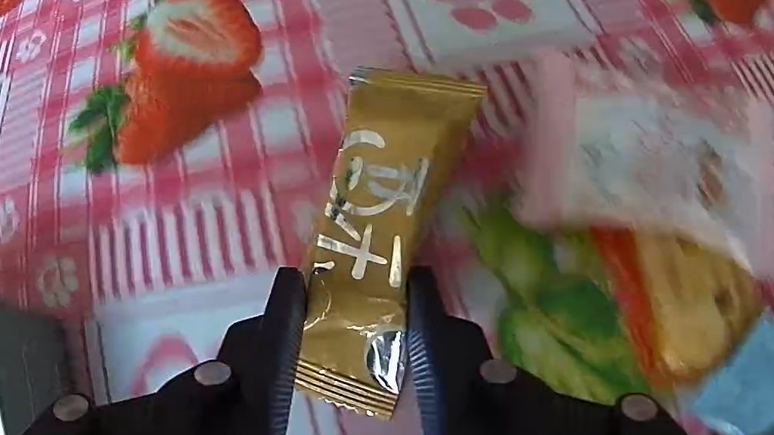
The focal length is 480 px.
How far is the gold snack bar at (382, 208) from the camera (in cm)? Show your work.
Real size ≈ 9.1 cm
Opposite edges: (327, 401), (421, 74)
Size in the image = √((421 - 327)² + (401 - 74)²) = 340 px
Distance = focal length · real size / size in the image = 480 · 9.1 / 340 = 12.8 cm
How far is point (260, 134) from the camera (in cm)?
15.2
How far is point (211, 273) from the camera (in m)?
0.134
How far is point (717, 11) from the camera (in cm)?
15.8
